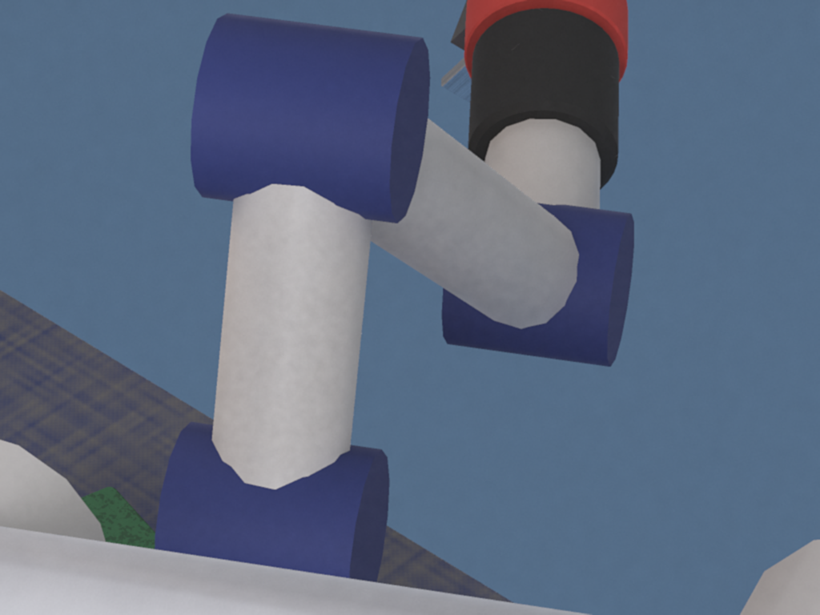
In the actual world, the point at <590, 291> is how far from the point at <761, 237> (m)? Answer in JSON. Answer: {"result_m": 1.73}
Which is closer to where the photo was taken from, the point at <542, 301> or the point at <761, 237>? Answer in JSON. Answer: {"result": "point at <542, 301>"}
Estimate the distance between the camera and the point at <590, 291>. Measure in m. Answer in JSON. Answer: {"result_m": 1.51}
